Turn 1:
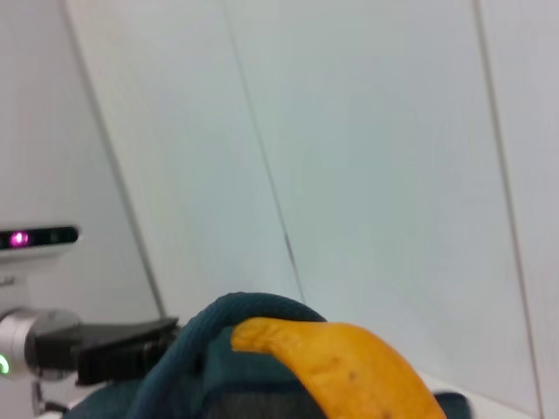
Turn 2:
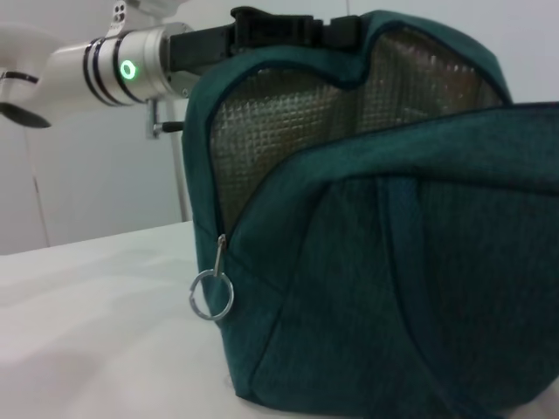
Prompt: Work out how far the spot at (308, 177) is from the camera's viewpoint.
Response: 0.3m

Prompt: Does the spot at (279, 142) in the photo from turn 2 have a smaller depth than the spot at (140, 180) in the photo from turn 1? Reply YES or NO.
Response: YES

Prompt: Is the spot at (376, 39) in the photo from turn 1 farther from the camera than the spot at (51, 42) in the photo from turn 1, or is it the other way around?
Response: The spot at (51, 42) in the photo from turn 1

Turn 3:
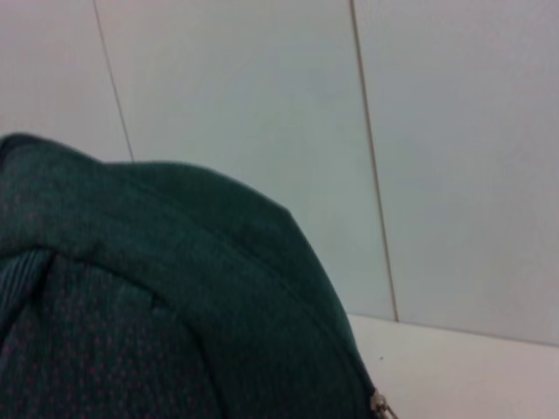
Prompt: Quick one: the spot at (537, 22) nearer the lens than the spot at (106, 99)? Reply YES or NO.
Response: YES

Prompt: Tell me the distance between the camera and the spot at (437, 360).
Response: 0.4m

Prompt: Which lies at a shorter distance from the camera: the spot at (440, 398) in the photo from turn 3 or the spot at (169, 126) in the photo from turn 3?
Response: The spot at (440, 398) in the photo from turn 3

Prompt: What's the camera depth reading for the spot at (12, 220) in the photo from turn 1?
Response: 1.2m

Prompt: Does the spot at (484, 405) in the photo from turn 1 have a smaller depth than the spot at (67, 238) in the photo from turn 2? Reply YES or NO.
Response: YES

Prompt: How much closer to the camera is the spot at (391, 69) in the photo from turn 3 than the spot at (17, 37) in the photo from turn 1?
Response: 0.8m

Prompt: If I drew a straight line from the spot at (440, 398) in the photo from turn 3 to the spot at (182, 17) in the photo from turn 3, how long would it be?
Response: 0.4m

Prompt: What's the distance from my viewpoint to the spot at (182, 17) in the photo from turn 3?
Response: 0.6m

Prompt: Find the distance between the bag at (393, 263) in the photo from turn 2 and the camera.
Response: 0.3m

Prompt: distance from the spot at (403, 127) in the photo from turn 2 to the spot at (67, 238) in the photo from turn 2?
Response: 1.2m

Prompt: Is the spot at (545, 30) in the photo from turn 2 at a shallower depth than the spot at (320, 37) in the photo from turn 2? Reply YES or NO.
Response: NO

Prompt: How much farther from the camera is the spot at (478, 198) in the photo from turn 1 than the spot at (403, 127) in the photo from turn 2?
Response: 0.2m

